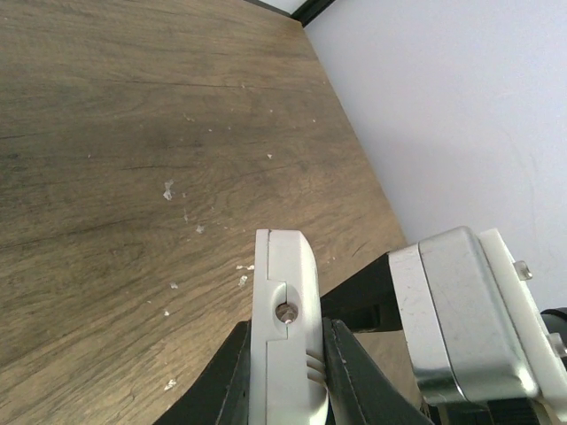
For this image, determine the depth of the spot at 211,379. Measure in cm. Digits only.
6
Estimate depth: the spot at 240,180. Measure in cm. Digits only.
40
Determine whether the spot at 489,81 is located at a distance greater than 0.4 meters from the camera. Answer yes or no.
yes
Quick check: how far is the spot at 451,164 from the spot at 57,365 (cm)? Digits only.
70
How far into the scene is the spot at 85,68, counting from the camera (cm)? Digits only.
30
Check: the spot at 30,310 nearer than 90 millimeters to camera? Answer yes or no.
no
